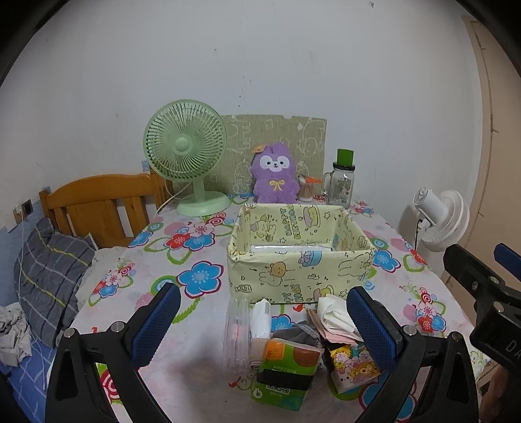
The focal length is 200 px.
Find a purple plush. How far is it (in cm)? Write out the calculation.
Position in the image: (275, 174)
Endpoints: (252, 175), (295, 172)
Size in pixels = sqrt((295 - 252)^2 + (175 - 172)^2) = 43 px
Actual size: about 13.5 cm
Distance from the camera = focal length * actual size / size in pixels = 200 * 13.5 / 43 = 62.8 cm
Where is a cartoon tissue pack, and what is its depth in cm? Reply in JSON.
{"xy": [352, 361], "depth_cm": 17.3}
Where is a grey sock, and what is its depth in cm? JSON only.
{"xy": [296, 332], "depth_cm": 20.3}
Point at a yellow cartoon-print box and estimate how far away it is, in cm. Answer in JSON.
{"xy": [300, 260], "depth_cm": 23.6}
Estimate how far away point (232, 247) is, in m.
0.246
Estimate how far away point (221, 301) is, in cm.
29.1
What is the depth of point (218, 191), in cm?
72.0
